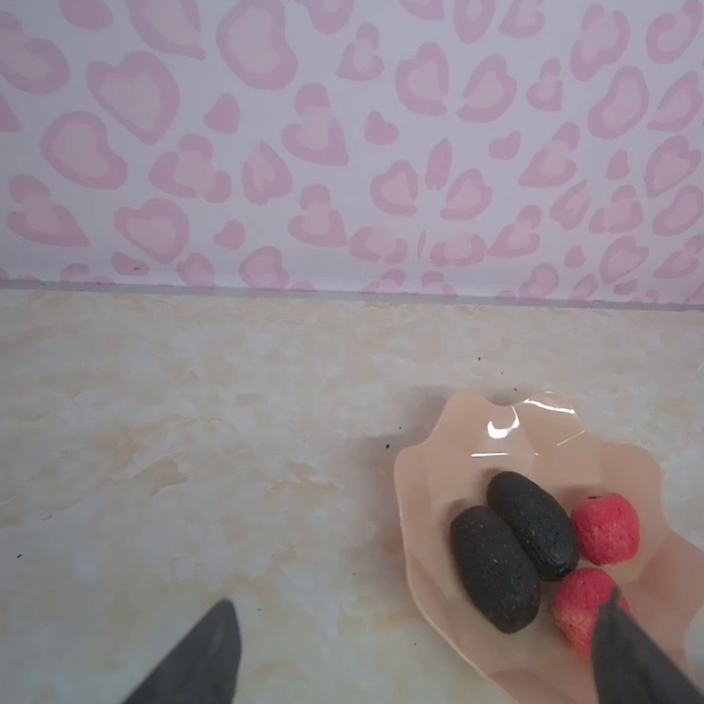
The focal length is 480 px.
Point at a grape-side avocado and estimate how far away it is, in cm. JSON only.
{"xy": [499, 576], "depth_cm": 34.8}
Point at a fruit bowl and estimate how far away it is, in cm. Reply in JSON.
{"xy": [484, 438], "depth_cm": 45.1}
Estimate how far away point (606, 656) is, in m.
0.087
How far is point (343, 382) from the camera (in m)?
0.509
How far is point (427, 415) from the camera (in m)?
0.502
